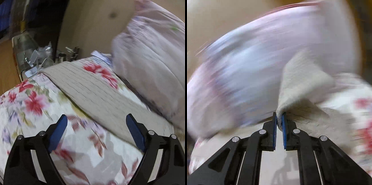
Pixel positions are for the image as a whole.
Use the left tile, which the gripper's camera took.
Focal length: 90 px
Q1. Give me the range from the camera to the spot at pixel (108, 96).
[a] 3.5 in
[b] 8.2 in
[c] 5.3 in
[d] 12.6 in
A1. b

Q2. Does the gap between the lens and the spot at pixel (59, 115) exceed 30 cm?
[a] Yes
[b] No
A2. b

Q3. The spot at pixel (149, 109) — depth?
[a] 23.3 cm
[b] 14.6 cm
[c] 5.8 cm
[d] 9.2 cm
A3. a

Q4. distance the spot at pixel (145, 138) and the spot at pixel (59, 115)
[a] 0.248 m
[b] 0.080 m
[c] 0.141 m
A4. c

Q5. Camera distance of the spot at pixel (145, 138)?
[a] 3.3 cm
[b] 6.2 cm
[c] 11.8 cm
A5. b

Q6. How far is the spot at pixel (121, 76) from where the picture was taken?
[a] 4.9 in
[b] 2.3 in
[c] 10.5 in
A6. c

